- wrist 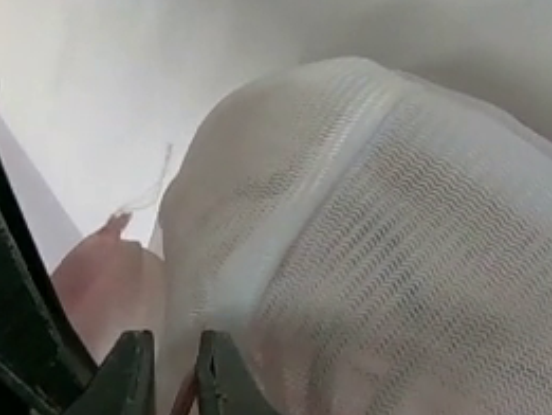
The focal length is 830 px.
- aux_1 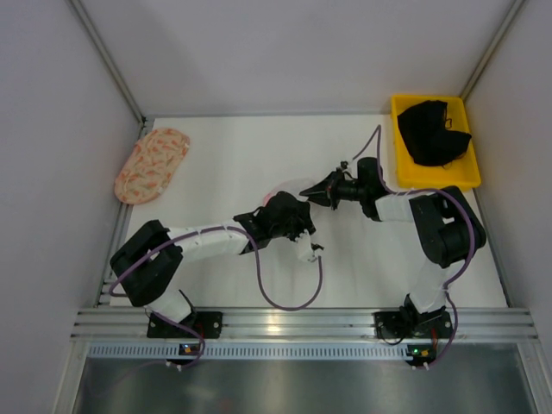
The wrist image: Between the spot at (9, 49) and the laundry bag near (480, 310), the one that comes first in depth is the laundry bag near (480, 310).
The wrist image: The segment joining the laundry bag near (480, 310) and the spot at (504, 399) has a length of 0.7 inches.
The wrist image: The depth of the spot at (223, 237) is 6.2 inches.
